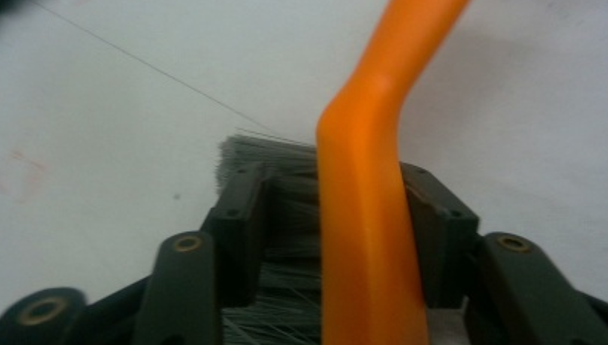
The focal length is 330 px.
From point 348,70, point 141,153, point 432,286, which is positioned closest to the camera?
point 432,286

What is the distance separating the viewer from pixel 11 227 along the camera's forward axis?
0.603 feet

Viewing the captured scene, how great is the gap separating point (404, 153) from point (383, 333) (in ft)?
0.225

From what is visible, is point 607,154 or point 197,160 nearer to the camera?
point 607,154

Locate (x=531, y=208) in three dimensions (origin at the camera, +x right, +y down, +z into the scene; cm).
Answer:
(7.0, 1.1, 10.0)

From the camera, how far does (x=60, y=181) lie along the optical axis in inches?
7.13

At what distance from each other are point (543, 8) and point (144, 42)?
19.9 centimetres

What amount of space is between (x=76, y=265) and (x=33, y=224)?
4.8 cm

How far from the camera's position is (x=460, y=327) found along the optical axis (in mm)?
82

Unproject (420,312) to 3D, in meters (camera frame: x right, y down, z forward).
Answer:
(0.027, 0.032, 0.075)

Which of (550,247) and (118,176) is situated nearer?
(550,247)

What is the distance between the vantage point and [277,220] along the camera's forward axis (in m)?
0.101

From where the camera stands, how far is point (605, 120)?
0.327ft

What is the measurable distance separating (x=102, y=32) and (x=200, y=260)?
0.219m

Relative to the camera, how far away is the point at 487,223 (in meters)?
0.103

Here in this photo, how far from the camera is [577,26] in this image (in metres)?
0.111

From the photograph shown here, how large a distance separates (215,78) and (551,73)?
0.140 metres

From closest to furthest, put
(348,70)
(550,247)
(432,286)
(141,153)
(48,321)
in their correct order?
(48,321) → (432,286) → (550,247) → (348,70) → (141,153)

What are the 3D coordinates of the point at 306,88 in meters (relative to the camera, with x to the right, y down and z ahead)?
(0.001, -0.037, 0.143)

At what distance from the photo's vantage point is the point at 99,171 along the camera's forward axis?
0.172m

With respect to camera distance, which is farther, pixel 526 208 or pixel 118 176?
pixel 118 176

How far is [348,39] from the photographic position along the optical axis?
0.470 feet

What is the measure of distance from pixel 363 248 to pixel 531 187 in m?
0.065
